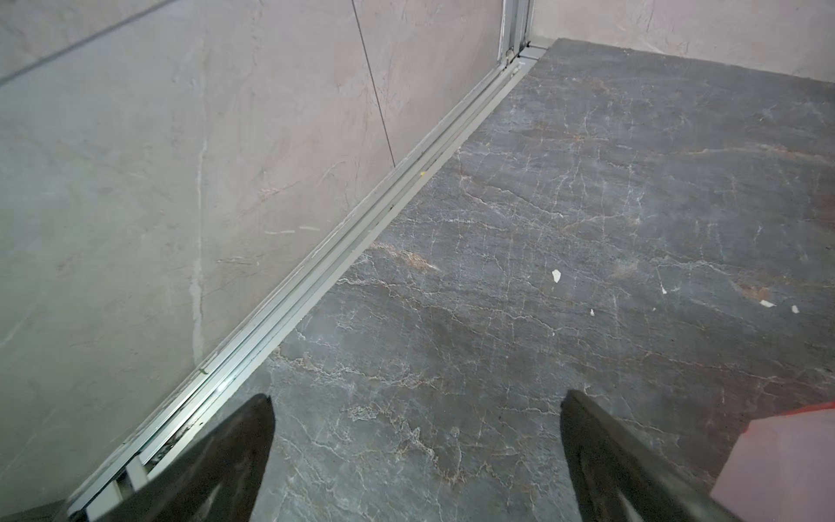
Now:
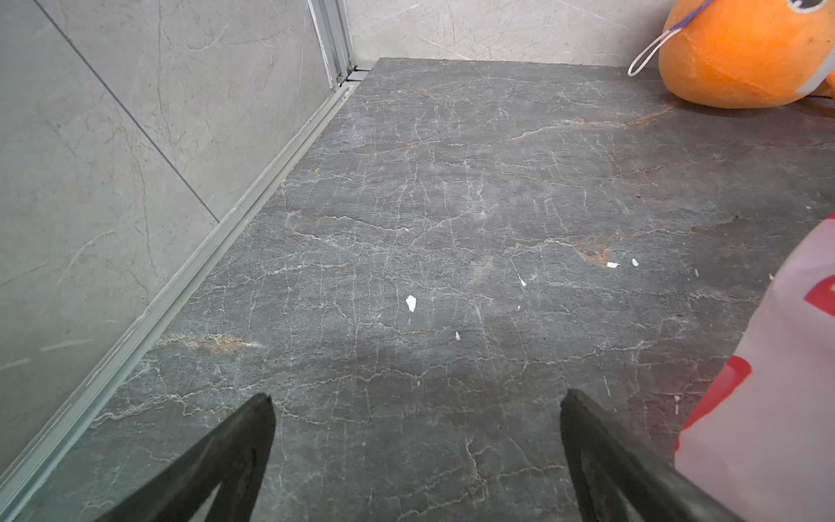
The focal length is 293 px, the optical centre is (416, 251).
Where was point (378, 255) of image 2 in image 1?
[533, 230]
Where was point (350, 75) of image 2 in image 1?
[522, 50]
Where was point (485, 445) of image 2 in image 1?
[600, 393]
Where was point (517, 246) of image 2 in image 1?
[666, 258]
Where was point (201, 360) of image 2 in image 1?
[399, 266]
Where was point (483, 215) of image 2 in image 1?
[638, 222]
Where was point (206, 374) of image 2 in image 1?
[403, 276]
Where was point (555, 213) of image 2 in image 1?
[716, 239]
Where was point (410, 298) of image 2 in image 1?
[556, 271]
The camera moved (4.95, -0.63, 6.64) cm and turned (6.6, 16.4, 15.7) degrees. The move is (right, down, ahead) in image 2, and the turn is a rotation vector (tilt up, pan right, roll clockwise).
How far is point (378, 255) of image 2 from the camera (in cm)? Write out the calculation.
In image 1: (533, 230)
Lens distortion: small
Corrected for the turn = (533, 230) rotated by (-6.6, -16.4, -15.7) degrees = (439, 246)
Shift in x = 439 - 378 = 61 px
Pixels from centre = 439 - 416 = 23 px
Depth = (focal length * move right - pixels from centre * move ahead) / shift = (293 * 4.95 - 23 * 6.64) / 61 = (1450.35 - 152.72) / 61 = 1297.63 / 61 = 21.3 cm
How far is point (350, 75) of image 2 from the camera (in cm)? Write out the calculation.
In image 1: (522, 50)
Lens distortion: small, but non-square pixels can throw off triangulation
Depth: about 43.9 cm
